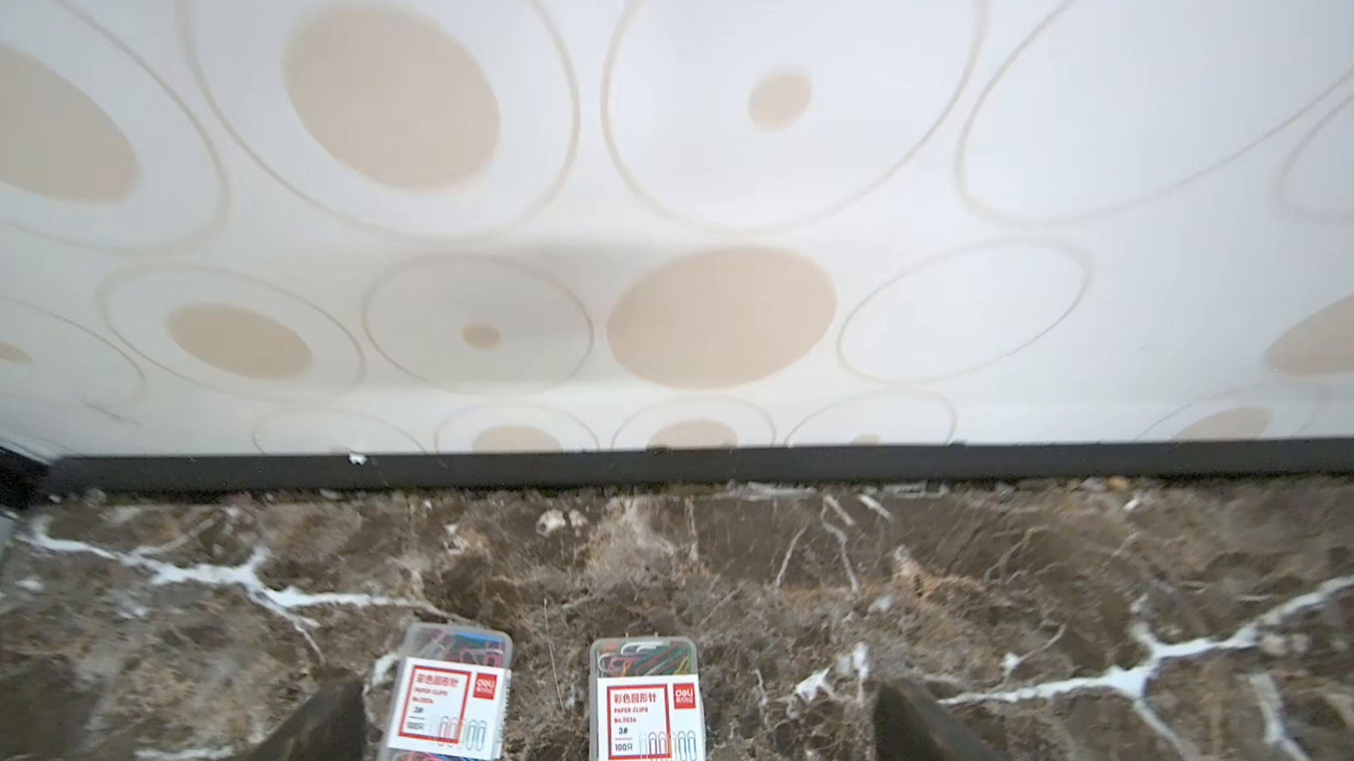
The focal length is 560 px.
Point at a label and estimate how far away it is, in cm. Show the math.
Pixel: (648, 707)
Edges: (596, 724), (702, 722)
Span in the image = sqrt((702 - 596)^2 + (724 - 722)^2) = 106 px
True span: about 4.8 cm
Depth = focal length * true span / span in the image = 560 * 4.8 / 106 = 25.4 cm
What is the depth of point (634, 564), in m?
0.308
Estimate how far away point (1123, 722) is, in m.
0.274
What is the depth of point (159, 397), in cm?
29.7
